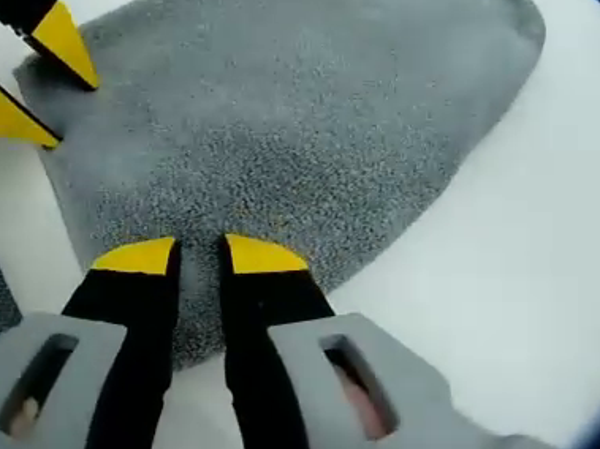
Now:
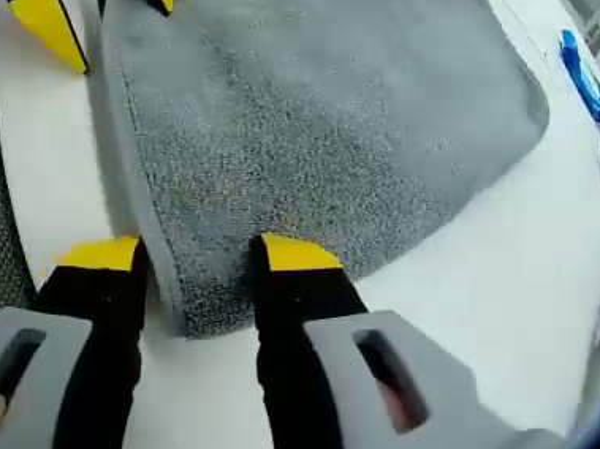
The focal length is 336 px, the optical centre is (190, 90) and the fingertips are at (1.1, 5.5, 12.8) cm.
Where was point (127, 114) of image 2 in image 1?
[68, 193]
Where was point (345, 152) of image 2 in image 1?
[283, 166]
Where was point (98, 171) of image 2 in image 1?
[67, 239]
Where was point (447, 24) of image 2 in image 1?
out of view
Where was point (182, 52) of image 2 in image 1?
[109, 117]
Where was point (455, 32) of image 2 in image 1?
out of view
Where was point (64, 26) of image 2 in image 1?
[22, 118]
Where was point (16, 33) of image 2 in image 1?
out of view
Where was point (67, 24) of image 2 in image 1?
[26, 115]
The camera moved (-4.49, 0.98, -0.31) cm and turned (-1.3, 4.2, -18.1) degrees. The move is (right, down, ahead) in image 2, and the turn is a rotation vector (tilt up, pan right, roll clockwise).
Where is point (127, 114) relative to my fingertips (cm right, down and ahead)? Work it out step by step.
Same point in image 1: (68, 193)
Lens distortion: too large to triangulate
Estimated depth ≈ 13.4 cm
Right of the camera = (x − centre x) × depth / focal length = (127 − 190) × 13.4 / 336 = -2.5 cm
Down from the camera = (y − centre y) × depth / focal length = (114 − 90) × 13.4 / 336 = 1.0 cm
Offset = (right, down, depth) − fingertips = (-2.5, 1.0, 13.4) − (1.1, 5.5, 12.8) = (-3.6, -4.5, 0.6) cm
Between the fingers? no
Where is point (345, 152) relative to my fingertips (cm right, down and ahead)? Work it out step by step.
Same point in image 1: (283, 166)
Lens distortion: too large to triangulate
Estimated depth ≈ 13.7 cm
Right of the camera ≈ 7.0 cm
Down from the camera ≈ 2.8 cm
Offset = (right, down, depth) − fingertips = (7.0, 2.8, 13.7) − (1.1, 5.5, 12.8) = (5.9, -2.7, 0.9) cm
Between the fingers? no
